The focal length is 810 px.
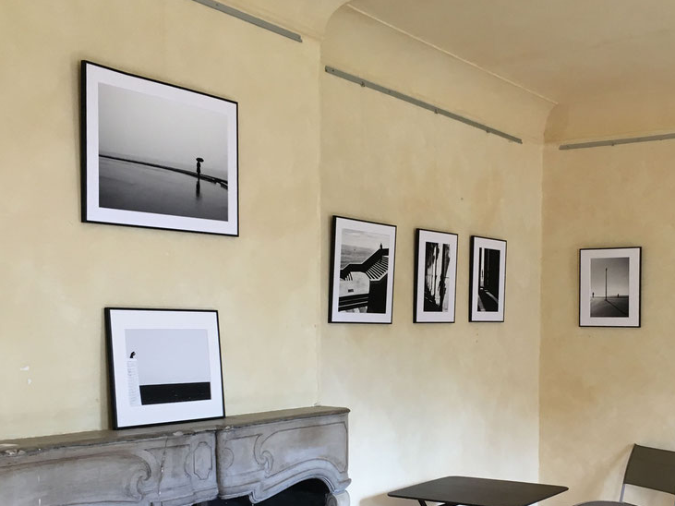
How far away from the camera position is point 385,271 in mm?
4924

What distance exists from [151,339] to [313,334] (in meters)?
0.98

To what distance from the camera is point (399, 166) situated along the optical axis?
201 inches

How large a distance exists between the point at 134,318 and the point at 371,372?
195 centimetres

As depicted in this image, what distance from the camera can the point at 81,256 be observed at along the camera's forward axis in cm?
305

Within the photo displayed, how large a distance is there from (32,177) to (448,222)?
10.4 feet

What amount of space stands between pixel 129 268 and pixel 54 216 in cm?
37

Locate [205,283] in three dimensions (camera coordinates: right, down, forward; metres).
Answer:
(-0.56, 0.13, 3.50)

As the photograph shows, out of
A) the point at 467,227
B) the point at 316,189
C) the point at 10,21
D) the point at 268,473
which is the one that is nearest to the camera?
the point at 10,21

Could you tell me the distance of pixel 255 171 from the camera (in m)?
3.77

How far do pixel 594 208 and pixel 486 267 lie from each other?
3.67 ft

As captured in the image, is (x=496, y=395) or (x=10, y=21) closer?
(x=10, y=21)

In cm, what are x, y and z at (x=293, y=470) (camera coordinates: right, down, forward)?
(-19, 94, 354)

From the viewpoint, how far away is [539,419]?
21.1 feet

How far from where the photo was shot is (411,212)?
5.19m

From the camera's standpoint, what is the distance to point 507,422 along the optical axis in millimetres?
6064

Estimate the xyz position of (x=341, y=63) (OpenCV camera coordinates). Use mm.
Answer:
(22, -1085, 4681)

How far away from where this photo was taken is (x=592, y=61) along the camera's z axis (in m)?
5.38

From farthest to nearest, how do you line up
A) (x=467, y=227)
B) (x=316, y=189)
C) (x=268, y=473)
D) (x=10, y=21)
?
1. (x=467, y=227)
2. (x=316, y=189)
3. (x=268, y=473)
4. (x=10, y=21)

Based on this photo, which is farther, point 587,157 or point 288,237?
point 587,157

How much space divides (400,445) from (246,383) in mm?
1694

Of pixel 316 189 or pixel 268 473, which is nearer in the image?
pixel 268 473

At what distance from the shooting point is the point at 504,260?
19.8 ft
